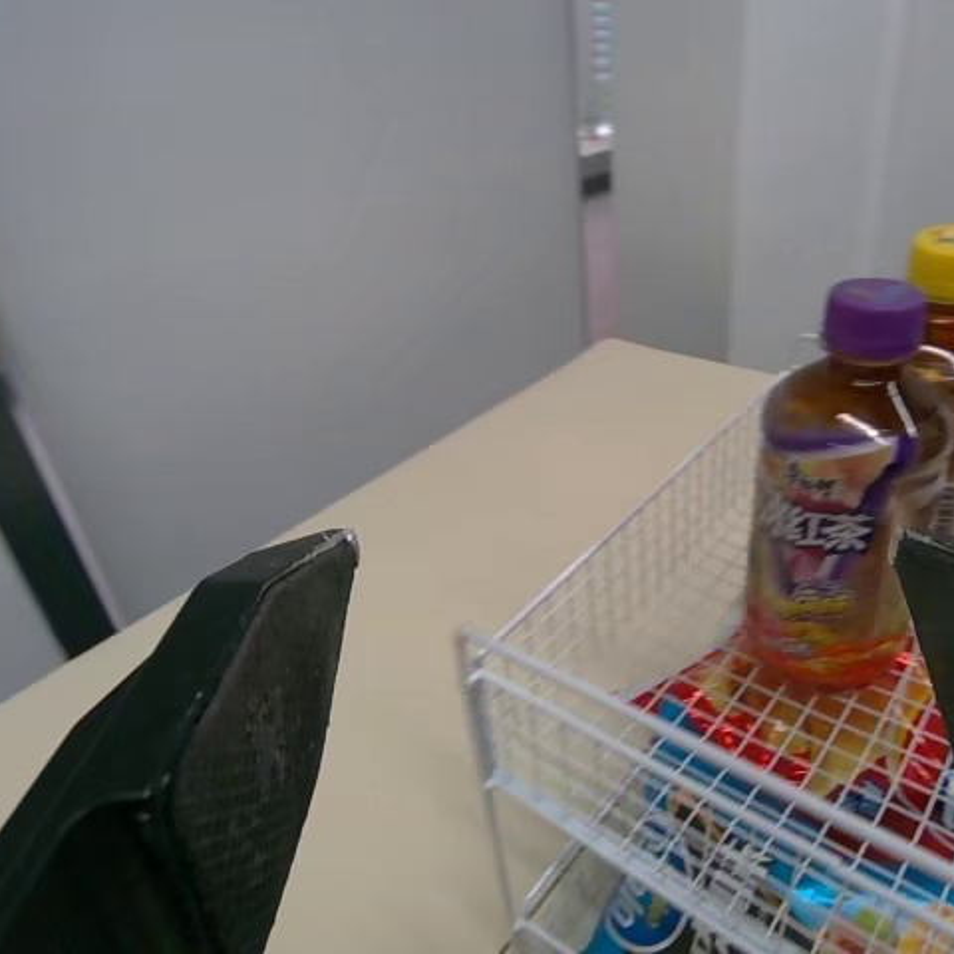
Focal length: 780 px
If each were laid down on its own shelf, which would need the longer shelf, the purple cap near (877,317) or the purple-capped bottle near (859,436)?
the purple-capped bottle
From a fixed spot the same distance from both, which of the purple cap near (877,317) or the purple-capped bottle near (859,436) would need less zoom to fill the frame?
the purple-capped bottle
